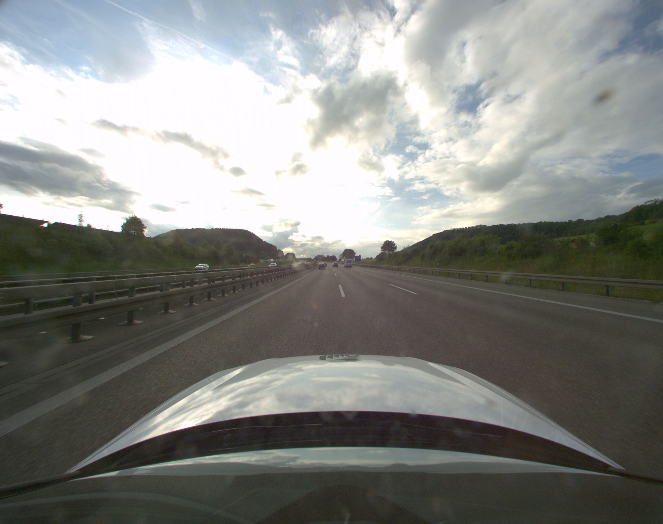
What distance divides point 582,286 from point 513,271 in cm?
762

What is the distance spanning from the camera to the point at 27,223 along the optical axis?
1351 inches

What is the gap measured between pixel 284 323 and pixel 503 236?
108 feet

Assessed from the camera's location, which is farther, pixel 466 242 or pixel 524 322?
pixel 466 242

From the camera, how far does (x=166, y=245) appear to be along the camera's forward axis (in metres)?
55.0

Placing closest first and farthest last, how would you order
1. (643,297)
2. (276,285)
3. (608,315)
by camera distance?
1. (608,315)
2. (643,297)
3. (276,285)

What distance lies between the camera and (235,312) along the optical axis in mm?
7687

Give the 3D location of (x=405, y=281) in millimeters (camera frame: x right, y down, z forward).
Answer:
(5108, 1555, 18286)

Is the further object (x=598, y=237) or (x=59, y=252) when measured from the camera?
(x=59, y=252)

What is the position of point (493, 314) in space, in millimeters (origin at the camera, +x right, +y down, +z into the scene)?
(4344, 1466, 6831)

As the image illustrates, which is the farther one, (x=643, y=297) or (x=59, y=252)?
(x=59, y=252)

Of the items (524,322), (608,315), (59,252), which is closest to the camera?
(524,322)

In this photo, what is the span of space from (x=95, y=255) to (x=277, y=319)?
44.5 m

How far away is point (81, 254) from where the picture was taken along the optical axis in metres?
33.4

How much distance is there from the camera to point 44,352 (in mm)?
4218

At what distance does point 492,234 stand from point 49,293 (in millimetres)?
36408

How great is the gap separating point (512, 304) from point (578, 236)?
53.6ft

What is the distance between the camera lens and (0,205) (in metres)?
25.2

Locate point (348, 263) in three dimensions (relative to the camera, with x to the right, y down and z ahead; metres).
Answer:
(3.58, 0.80, 70.96)

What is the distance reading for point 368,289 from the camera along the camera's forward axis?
13769 millimetres

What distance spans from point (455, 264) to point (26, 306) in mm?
35592

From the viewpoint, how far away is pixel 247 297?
11.1 meters

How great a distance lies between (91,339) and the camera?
4.93 m
